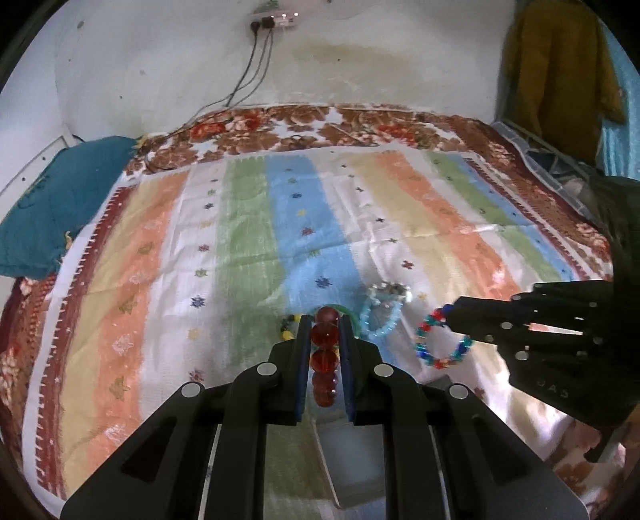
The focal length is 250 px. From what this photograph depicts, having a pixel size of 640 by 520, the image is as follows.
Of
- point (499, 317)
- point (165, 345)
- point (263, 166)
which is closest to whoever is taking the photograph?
point (499, 317)

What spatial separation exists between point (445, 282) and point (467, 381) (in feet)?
0.552

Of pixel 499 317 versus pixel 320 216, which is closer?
pixel 499 317

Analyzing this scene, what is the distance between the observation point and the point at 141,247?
0.385m

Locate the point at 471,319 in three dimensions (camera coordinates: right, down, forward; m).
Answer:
(0.095, 0.036, 0.136)

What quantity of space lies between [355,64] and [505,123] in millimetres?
883

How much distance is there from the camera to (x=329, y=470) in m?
0.187

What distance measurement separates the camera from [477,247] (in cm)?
43.6

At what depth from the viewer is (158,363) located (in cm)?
24.8

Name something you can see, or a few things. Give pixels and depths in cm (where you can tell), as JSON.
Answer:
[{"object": "shiny open box", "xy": [351, 456], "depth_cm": 19.9}, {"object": "teal pillow", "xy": [52, 207]}, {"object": "red bead bracelet", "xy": [324, 352]}]

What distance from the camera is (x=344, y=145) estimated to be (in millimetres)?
720

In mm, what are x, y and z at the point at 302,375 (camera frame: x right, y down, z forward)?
(-8, 38, 78)

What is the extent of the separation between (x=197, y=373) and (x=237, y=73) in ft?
3.065

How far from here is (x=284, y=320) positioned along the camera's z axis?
0.314 meters

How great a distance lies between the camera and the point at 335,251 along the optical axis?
1.322 ft

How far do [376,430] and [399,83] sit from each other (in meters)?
1.143

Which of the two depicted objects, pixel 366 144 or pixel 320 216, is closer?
pixel 320 216

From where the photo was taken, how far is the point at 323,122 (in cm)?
78.2
